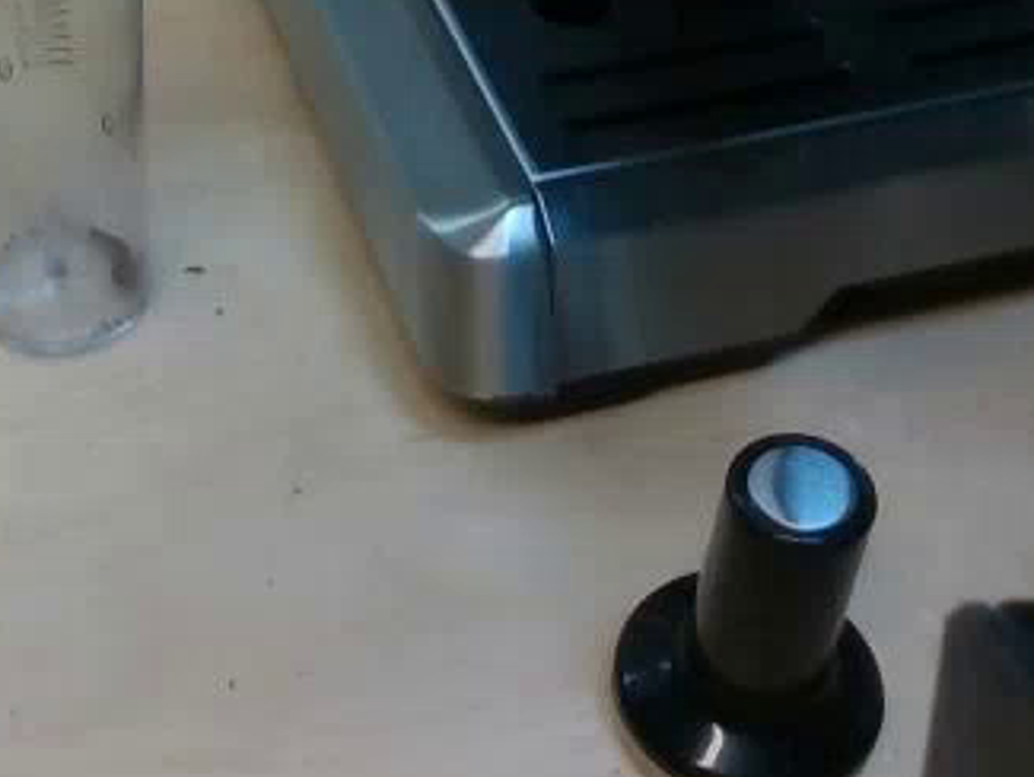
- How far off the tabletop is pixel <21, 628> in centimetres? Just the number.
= 0.0
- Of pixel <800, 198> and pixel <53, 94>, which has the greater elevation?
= pixel <53, 94>
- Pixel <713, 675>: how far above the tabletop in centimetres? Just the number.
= 1.9
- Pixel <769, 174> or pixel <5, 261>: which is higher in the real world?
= pixel <769, 174>
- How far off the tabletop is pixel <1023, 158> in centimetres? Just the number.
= 4.9
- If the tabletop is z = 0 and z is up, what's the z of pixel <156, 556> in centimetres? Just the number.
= 0.0
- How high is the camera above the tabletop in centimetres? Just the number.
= 31.9
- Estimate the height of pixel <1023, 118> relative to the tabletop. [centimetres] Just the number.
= 5.2
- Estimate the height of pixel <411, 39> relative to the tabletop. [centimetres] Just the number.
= 5.2
